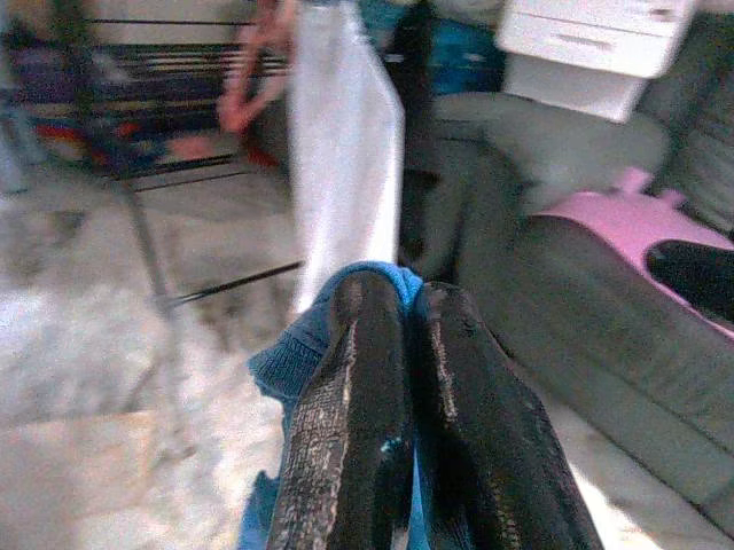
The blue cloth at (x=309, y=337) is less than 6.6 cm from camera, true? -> No
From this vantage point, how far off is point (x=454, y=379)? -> Looks like 6.6 cm.
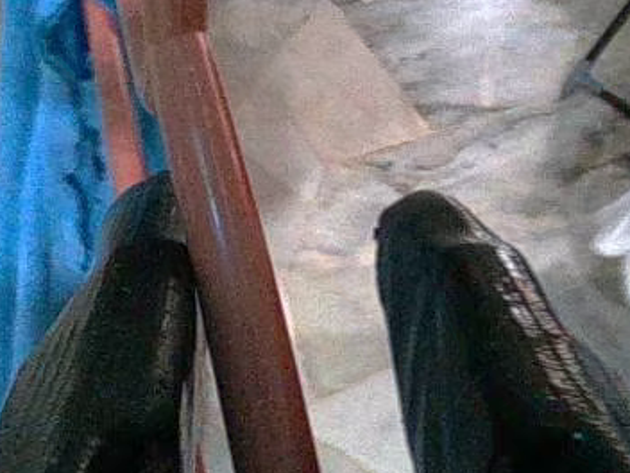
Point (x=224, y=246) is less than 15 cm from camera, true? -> Yes
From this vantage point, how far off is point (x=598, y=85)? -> Looks like 121.6 cm.
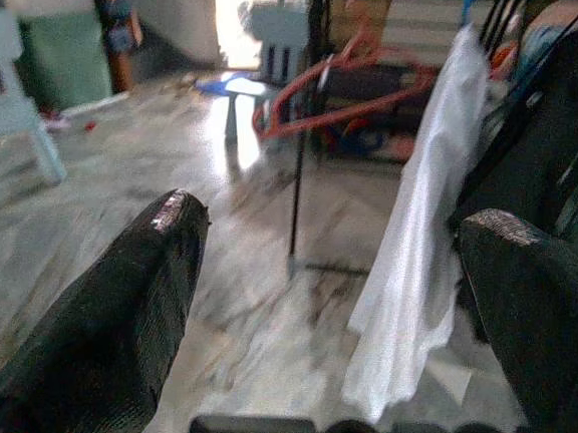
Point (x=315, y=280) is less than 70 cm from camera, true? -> No
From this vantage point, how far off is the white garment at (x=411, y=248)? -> Looks like 56.0 cm.
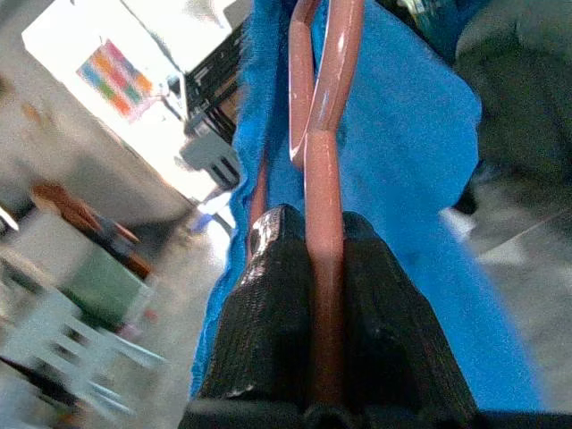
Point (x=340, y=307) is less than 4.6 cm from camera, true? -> No
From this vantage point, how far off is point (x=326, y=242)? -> Looks like 7.4 cm.
